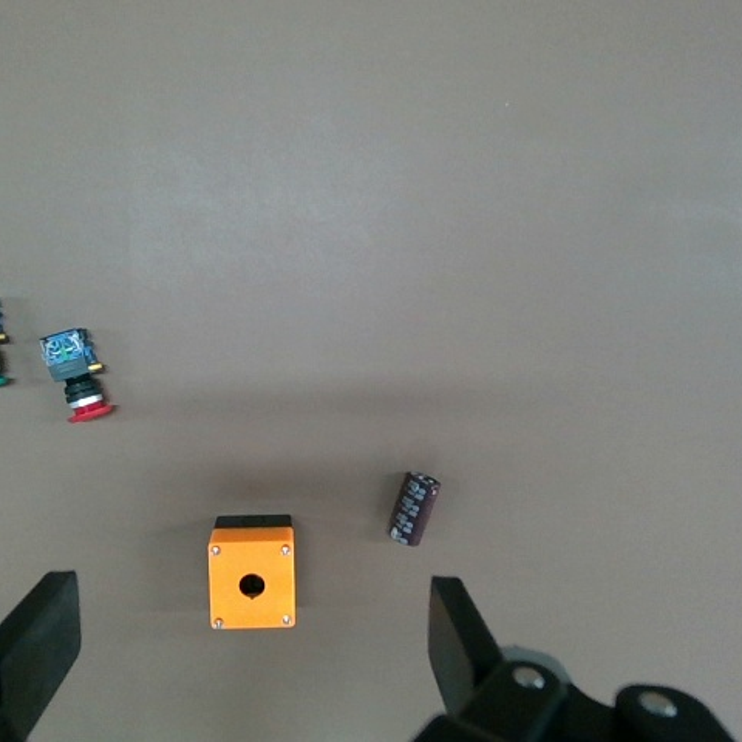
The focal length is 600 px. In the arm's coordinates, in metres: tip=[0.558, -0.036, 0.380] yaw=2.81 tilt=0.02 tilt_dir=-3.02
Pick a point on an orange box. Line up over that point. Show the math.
Orange box: pixel (252, 547)
Spot straight below the gripper: (273, 395)
Error right in the image: about -0.020 m
Error up in the image: about -0.122 m
Image right, in the arm's axes = (cos(yaw), sin(yaw)) = (cos(2.81), sin(2.81)) = (-0.946, 0.326)
Image up, in the arm's axes = (-sin(yaw), cos(yaw)) = (-0.326, -0.946)
Move = error right * image right + error up * image up = -0.020 * (-0.946, 0.326) + (-0.122) * (-0.326, -0.946) = (0.059, 0.109) m
Target = tip + move = (0.558, -0.036) + (0.059, 0.109) = (0.617, 0.073) m
Distance to move = sqrt(0.059^2 + 0.109^2) = 0.124 m
Already lined up (within 0.02 m)? 0.124 >= 0.02, so no
